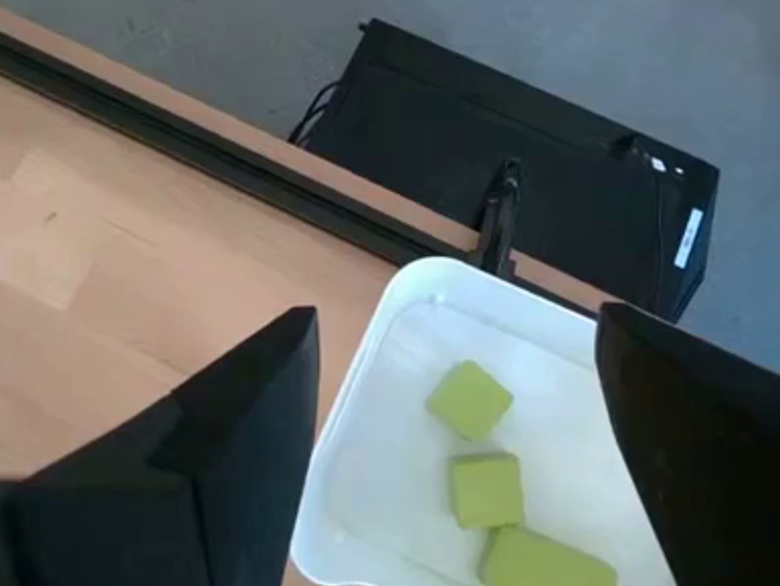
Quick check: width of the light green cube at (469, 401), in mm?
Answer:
32mm
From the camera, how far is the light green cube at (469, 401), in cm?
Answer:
32.5cm
